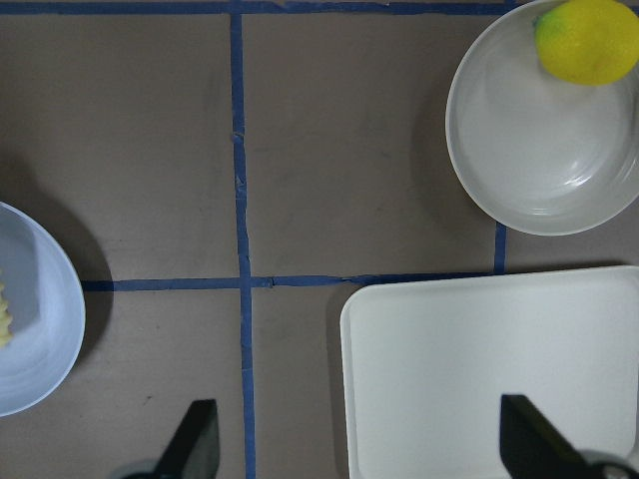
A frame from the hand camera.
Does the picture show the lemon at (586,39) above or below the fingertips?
Above
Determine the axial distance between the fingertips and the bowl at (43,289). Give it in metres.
0.255m
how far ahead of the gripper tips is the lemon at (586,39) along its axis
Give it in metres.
0.216m
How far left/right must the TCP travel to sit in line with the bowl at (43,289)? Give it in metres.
Left 0.263m
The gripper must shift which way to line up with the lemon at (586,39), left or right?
Right
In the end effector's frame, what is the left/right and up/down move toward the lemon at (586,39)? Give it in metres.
Right 0.190m; up 0.189m
